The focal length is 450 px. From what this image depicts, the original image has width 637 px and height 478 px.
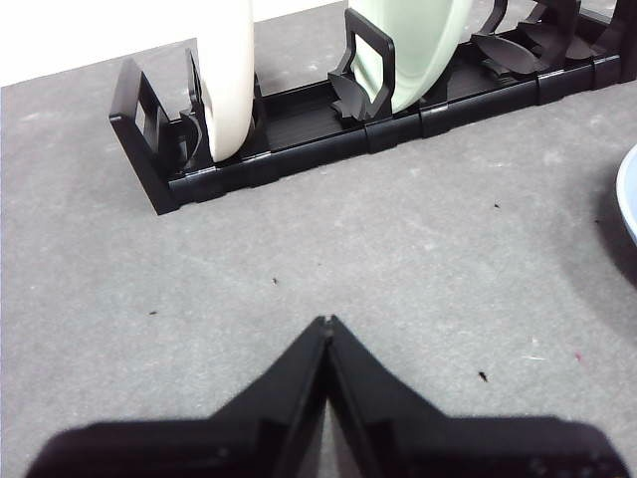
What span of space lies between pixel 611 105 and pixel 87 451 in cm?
41.1

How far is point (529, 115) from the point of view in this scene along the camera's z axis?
0.362m

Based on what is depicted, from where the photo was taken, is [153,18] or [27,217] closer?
[27,217]

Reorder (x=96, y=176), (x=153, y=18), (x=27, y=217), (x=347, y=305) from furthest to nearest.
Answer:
(x=153, y=18) → (x=96, y=176) → (x=27, y=217) → (x=347, y=305)

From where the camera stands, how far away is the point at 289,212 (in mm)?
317

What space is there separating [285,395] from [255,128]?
0.289m

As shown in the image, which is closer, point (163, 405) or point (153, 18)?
point (163, 405)

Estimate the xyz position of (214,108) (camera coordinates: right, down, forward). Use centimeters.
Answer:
(-6.9, -8.1, 27.9)

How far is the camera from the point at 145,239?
31.9 centimetres

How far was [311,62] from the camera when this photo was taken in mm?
522

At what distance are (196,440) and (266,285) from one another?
0.702ft

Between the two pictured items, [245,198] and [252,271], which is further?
[245,198]

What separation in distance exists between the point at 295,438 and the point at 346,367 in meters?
0.021

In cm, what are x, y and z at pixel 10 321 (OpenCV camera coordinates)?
(-19.3, 5.0, 27.8)

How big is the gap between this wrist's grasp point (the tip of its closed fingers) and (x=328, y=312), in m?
0.122

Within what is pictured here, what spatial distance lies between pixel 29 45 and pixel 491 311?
702 mm

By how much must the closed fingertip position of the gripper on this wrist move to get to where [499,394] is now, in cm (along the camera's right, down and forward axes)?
(7.4, 3.8, 7.4)

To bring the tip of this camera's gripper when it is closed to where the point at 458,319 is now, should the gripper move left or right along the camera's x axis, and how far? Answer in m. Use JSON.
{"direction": "right", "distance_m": 0.066}

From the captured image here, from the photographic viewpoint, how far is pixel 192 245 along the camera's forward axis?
1.005 ft

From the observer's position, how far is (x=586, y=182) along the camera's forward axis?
290mm

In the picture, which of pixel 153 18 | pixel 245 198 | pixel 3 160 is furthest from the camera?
pixel 153 18

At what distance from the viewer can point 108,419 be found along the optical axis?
21.7 centimetres

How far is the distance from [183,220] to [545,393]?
0.252 m

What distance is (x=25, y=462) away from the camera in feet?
0.678

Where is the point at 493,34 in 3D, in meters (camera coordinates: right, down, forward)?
(0.160, -0.197, 0.435)

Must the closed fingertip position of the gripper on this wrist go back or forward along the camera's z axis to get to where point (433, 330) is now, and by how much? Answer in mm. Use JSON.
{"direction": "forward", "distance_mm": 103}

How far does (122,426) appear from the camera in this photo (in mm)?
57
